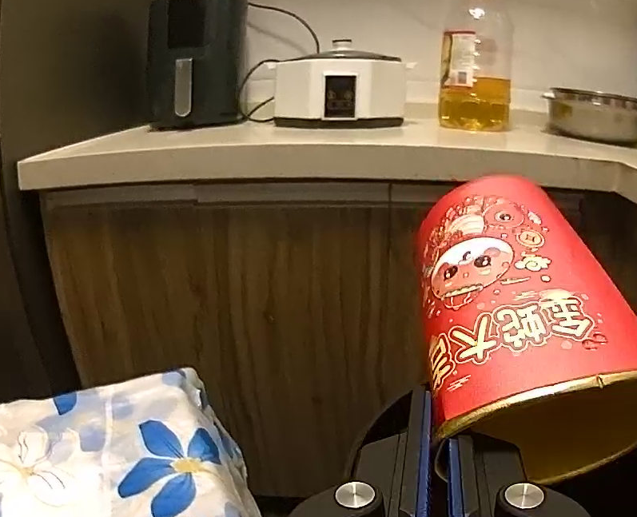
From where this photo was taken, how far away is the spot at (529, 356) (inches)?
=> Close to 3.7 in.
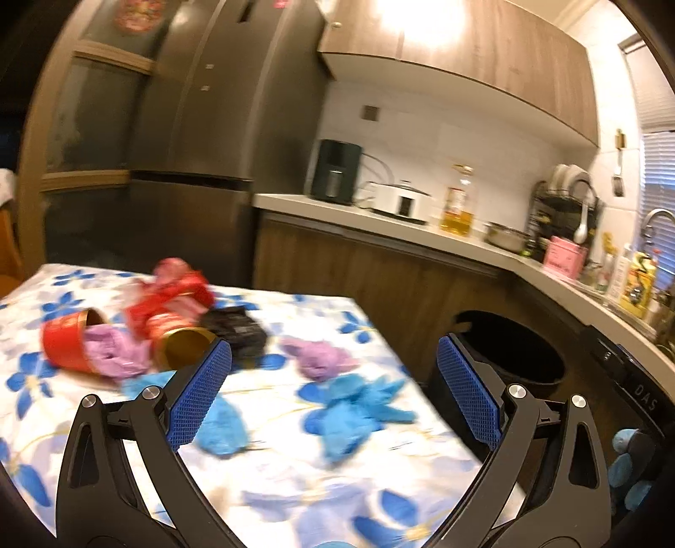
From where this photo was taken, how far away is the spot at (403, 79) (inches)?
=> Close to 39.8 in.
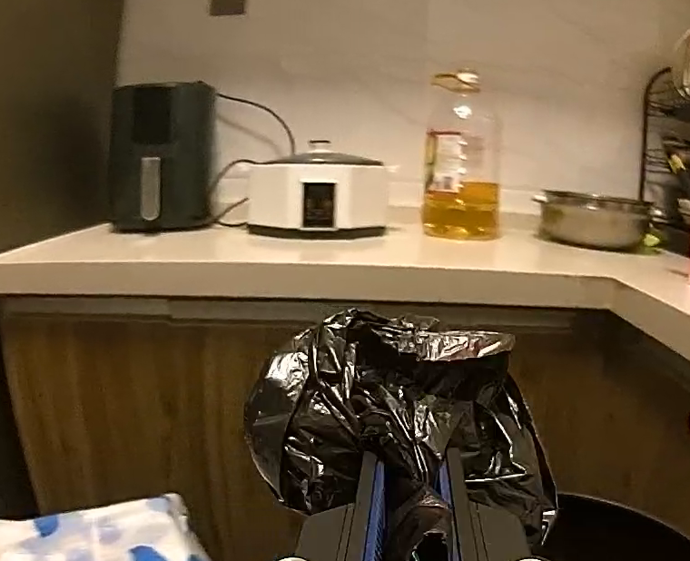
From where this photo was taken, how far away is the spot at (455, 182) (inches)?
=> Close to 41.2 in.
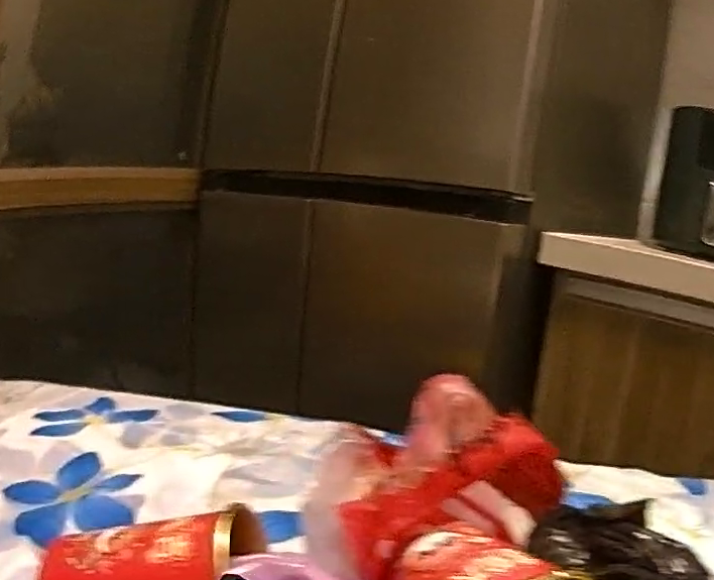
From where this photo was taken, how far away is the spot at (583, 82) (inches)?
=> Close to 36.2 in.
